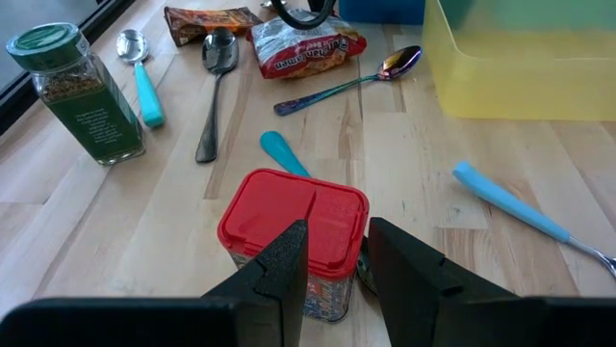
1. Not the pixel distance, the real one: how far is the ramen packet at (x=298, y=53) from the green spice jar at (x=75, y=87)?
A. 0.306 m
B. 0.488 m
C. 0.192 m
C
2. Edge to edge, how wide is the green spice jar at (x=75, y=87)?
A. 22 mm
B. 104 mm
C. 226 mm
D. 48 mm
D
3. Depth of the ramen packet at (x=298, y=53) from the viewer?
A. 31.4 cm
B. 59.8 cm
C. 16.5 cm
A
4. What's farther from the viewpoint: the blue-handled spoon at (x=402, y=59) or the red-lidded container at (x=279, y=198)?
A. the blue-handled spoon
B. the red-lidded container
A
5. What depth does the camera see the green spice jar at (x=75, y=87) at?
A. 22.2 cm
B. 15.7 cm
A
